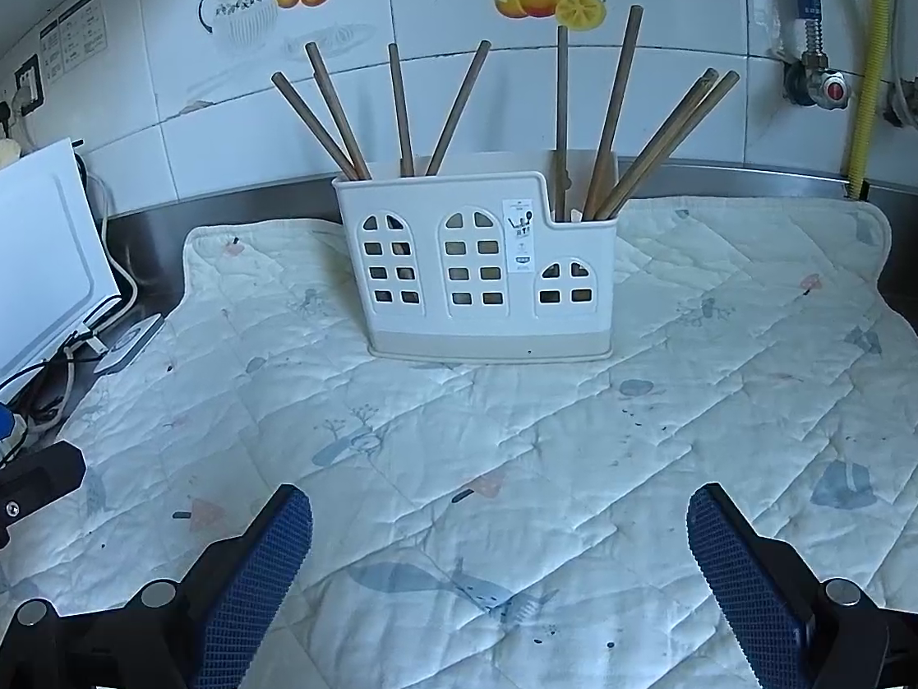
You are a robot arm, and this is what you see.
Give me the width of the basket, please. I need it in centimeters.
18.7 centimetres.

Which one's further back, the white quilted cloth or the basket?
The basket.

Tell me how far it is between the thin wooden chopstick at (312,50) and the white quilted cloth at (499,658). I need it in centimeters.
36.4 centimetres.

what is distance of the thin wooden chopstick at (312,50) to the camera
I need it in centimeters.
27.5 centimetres.

